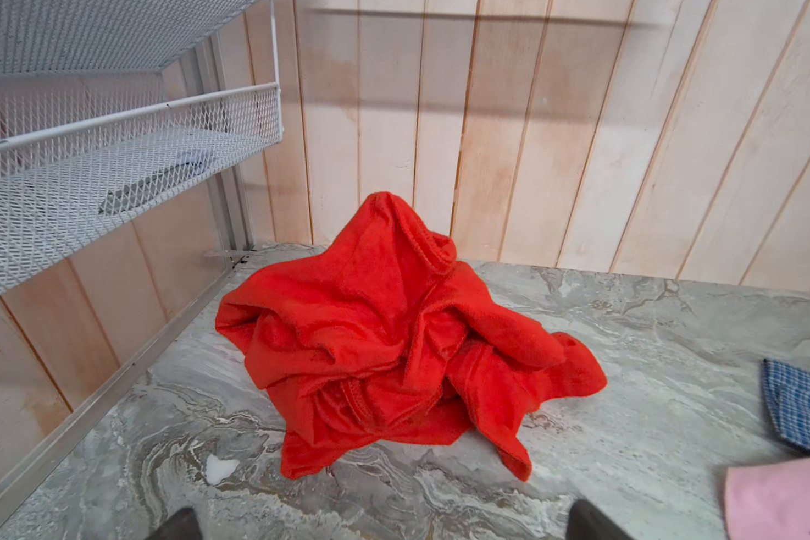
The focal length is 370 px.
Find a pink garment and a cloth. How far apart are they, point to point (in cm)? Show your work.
Pink garment: pixel (805, 502), depth ≈ 19.5 cm
Cloth: pixel (380, 345), depth ≈ 19.6 cm
Offset in the image plane ≈ 23.9 cm
Depth offset = 19.6 − 19.5 = 0.1 cm
Total distance = √(offset in the image plane² + depth offset²) = √(23.9² + 0.1²) = 23.9 cm
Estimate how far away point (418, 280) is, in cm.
20.8
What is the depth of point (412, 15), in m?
0.372
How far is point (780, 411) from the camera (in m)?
0.258
